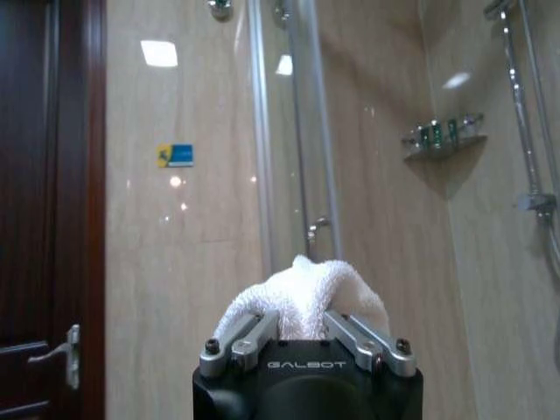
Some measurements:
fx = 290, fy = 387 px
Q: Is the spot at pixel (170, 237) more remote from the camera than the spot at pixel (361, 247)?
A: Nope.
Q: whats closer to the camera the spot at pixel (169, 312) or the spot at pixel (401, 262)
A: spot at pixel (169, 312)
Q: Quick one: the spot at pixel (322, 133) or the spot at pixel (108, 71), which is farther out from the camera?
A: spot at pixel (108, 71)
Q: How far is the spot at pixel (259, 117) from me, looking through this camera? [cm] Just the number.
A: 102.7
